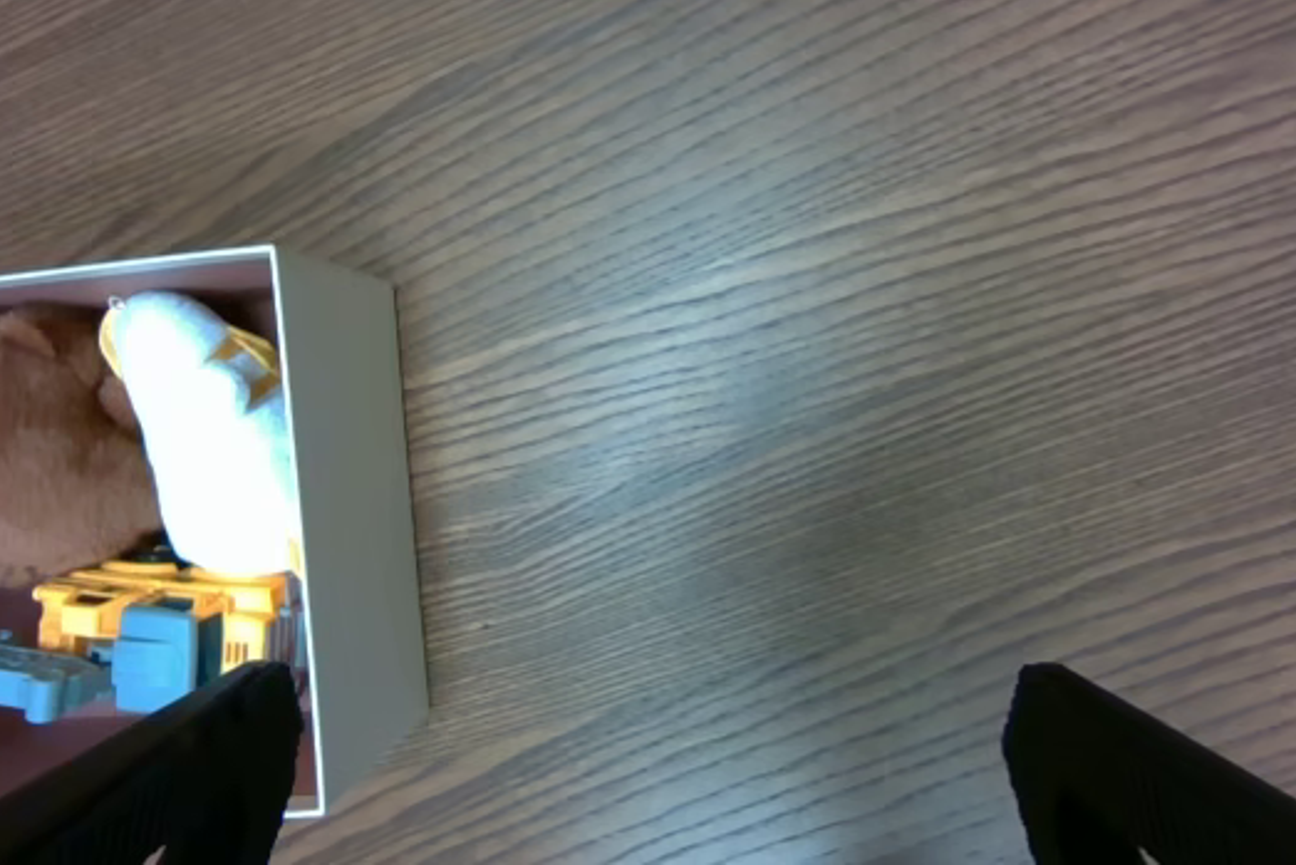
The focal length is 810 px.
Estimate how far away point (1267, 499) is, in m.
0.311
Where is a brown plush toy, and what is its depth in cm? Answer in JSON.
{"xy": [28, 491], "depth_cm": 29.7}
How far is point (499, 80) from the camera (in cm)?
34.9
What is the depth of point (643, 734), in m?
0.347
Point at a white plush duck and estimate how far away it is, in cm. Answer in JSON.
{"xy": [192, 365], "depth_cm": 29.9}
